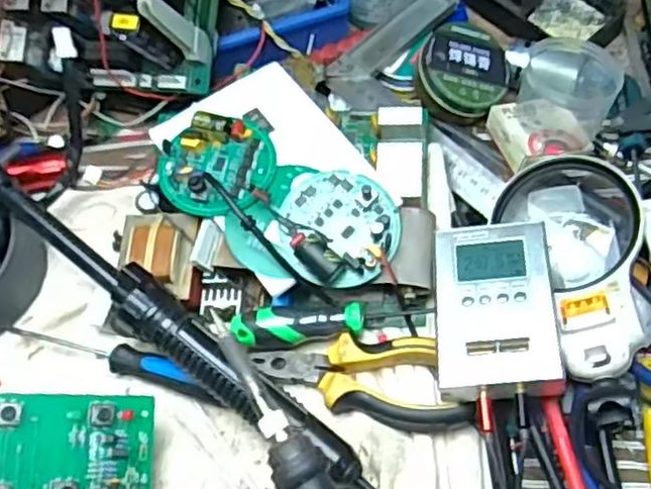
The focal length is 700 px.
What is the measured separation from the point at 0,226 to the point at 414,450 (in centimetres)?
28.5

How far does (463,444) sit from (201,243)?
0.645ft

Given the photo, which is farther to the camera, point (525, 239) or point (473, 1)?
point (473, 1)

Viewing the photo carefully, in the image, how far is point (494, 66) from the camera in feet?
1.63

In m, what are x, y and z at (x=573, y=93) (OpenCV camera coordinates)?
(0.184, -0.112, 0.500)

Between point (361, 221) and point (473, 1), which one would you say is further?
point (473, 1)

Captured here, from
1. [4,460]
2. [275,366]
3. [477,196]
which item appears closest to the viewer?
[4,460]

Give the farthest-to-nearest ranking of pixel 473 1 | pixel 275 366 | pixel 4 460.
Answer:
pixel 473 1 → pixel 275 366 → pixel 4 460

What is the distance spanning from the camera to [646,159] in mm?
483

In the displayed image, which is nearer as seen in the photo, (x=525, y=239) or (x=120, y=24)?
(x=525, y=239)

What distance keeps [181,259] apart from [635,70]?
0.36 m

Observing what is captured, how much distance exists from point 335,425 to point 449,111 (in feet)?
0.78

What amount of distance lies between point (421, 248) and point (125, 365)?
190mm

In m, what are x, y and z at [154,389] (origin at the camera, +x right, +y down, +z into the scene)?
(-0.101, 0.089, 0.441)

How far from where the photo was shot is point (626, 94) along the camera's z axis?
0.48 meters

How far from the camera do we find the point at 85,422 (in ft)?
1.27

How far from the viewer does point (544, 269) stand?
15.16 inches

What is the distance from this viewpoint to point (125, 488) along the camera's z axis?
0.39 m

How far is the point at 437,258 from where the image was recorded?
41.3 cm

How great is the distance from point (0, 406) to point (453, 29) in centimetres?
36.4

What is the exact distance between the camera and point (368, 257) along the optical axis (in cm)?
41.2

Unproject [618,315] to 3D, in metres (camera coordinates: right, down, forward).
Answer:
(0.166, 0.040, 0.376)

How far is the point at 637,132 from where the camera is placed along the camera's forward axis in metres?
0.46
